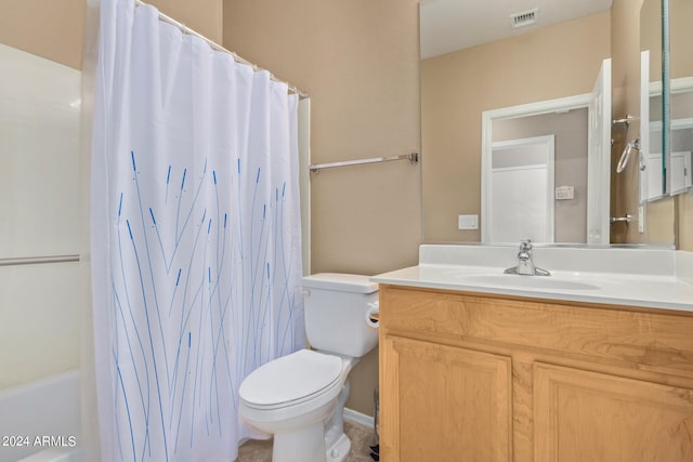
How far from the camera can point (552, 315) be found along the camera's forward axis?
2.96ft

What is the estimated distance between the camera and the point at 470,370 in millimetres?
1013

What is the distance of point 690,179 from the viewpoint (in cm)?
100

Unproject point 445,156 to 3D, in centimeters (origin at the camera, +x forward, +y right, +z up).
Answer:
(157, 48, 36)

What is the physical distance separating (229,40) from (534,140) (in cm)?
218

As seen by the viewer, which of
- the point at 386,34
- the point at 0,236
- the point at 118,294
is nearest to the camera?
the point at 118,294

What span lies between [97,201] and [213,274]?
504 millimetres

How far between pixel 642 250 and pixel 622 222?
0.45 ft

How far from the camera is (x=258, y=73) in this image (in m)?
1.63

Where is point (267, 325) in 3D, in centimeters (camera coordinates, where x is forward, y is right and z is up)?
(168, -41, -49)

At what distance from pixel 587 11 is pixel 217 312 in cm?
197

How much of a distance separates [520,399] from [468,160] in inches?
40.1

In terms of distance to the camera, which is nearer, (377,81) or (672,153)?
(672,153)

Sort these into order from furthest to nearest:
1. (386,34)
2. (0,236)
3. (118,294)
(386,34) > (0,236) > (118,294)

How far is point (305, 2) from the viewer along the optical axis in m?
1.99

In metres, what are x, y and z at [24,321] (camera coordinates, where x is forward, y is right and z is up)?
(1.34, -1.33, -0.38)

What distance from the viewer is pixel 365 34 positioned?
1.76 metres

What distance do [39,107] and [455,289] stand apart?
1828 millimetres

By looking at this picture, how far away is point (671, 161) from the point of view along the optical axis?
1.07 meters

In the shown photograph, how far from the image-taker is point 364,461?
151cm

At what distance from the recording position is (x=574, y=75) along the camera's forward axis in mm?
1330

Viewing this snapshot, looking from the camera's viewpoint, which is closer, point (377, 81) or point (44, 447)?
point (44, 447)
